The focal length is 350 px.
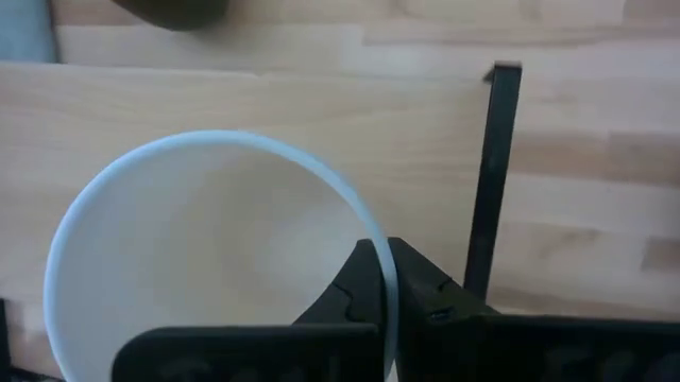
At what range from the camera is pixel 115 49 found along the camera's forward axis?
1.350 feet

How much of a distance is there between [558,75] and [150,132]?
33.3 centimetres

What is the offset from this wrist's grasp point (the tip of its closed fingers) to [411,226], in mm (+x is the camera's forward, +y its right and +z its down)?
(91, 30, 1)

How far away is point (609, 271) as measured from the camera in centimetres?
30.9

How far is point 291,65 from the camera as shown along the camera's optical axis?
357 mm

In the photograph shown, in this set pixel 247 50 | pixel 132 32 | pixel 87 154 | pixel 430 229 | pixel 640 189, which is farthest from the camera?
pixel 132 32

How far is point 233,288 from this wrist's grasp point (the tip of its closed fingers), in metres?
0.07

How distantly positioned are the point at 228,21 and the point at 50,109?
0.19 meters

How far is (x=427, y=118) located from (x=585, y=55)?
0.670 feet

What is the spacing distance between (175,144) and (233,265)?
0.06 meters

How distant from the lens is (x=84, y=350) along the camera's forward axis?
0.11m

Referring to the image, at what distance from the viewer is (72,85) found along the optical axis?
253 mm

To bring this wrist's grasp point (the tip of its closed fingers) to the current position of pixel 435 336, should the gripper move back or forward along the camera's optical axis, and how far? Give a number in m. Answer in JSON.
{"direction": "back", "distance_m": 0.051}

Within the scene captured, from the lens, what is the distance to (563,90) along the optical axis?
29.8 cm

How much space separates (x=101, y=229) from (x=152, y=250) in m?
0.02

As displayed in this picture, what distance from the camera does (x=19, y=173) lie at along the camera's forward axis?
10.97 inches

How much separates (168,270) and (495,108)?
148mm

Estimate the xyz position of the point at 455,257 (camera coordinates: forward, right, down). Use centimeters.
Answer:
(19.6, 6.5, 3.7)

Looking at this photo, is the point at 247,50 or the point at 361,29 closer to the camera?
the point at 361,29

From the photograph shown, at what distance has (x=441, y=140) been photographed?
18.8cm

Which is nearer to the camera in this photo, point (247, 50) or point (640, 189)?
point (640, 189)

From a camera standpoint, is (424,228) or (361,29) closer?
(424,228)

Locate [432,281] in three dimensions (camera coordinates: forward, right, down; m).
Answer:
(0.074, 0.020, 0.019)

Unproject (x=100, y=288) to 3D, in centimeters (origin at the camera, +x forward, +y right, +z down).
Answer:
(11.2, -7.9, 3.1)

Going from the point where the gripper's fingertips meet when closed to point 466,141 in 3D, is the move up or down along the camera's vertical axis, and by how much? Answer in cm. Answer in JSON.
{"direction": "up", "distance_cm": 4.6}

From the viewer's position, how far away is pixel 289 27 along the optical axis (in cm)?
35.2

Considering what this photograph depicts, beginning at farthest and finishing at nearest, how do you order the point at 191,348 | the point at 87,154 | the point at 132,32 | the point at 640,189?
1. the point at 132,32
2. the point at 640,189
3. the point at 87,154
4. the point at 191,348
